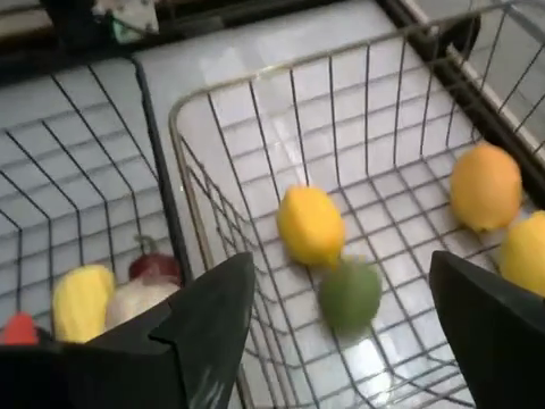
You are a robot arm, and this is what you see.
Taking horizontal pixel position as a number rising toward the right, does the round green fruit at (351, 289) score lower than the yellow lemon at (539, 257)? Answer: yes
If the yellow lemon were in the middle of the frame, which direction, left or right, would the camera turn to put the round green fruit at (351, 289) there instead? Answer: left
